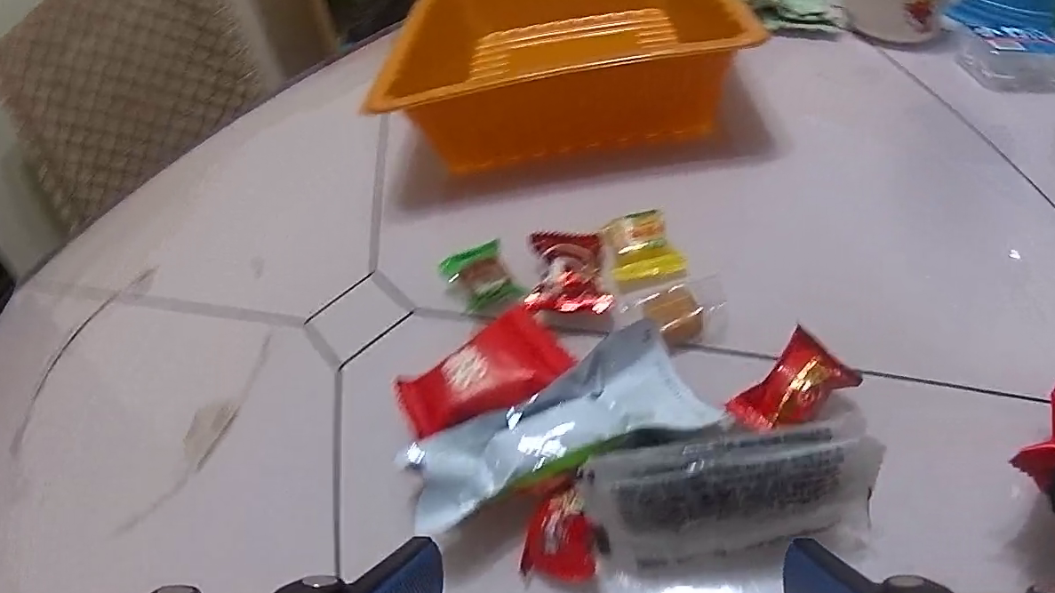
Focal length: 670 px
the red snack packet seen at (509,359) major axis length	63 millimeters
camera depth of the red snack packet seen at (509,359)	241 millimeters
